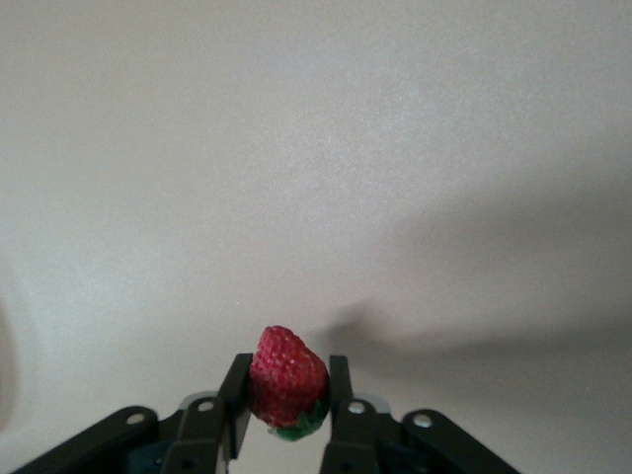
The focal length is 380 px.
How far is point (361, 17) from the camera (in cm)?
16.3
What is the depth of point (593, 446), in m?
0.15
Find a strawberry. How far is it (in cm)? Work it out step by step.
Pixel: (288, 374)
Opposite edges: (289, 330), (289, 439)
Apparent size = 439 − 330 = 109 px
True size ≈ 3.7 cm
Distance = focal length × true size / apparent size = 380 × 3.7 / 109 = 12.9 cm
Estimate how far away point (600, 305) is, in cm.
14.5
